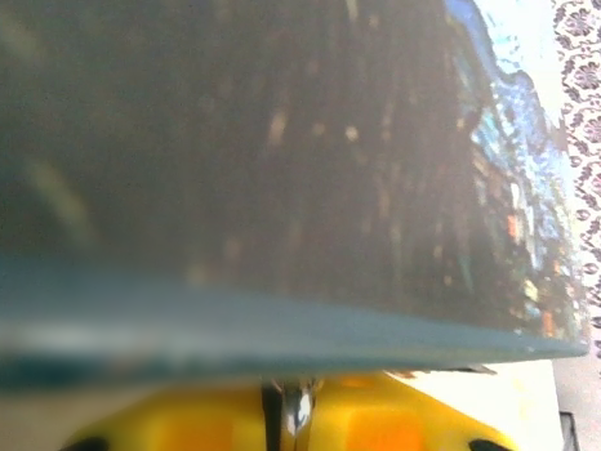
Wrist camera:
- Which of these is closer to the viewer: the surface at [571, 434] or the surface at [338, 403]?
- The surface at [338, 403].
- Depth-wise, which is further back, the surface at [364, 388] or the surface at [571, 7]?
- The surface at [571, 7].
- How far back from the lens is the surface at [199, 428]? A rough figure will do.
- 73 mm.
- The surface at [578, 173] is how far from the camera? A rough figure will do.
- 563 mm.
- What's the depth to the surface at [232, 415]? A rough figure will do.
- 71 mm.
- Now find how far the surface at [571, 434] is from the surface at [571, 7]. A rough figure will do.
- 476 mm.
